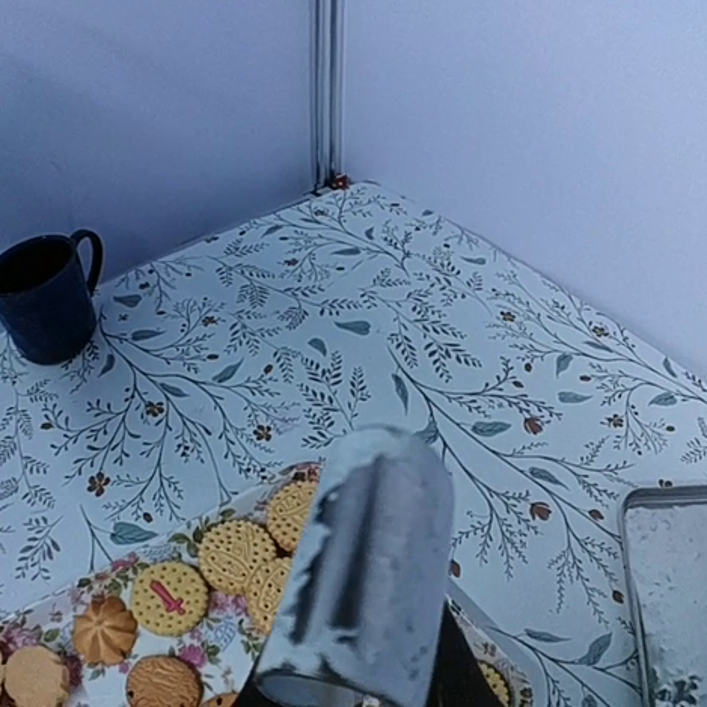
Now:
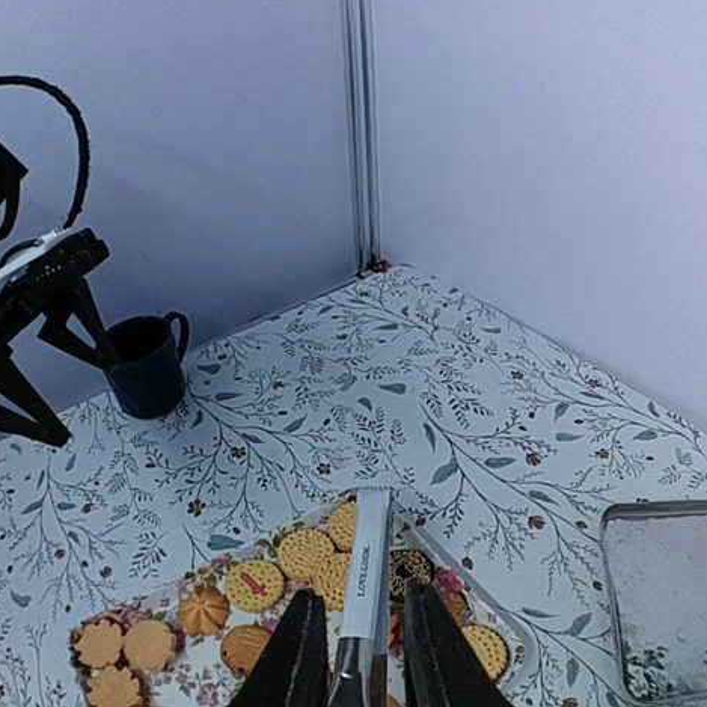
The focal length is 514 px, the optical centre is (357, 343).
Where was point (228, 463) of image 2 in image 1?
[141, 423]
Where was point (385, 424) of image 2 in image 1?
[342, 373]
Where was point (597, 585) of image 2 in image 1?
[618, 596]
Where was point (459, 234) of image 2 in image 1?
[437, 145]
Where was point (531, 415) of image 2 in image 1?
[527, 367]
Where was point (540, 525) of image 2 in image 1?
[545, 515]
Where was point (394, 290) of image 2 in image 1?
[356, 209]
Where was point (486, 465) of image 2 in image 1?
[474, 431]
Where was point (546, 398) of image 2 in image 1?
[544, 347]
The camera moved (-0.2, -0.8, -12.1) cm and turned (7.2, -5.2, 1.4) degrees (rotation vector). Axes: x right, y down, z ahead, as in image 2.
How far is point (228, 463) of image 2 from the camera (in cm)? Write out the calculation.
Same point in image 1: (141, 423)
Lens distortion: too large to triangulate
Estimated depth ≈ 48.6 cm
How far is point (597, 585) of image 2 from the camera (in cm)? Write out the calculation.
Same point in image 1: (618, 596)
Lens distortion: too large to triangulate
Estimated depth ≈ 35.3 cm
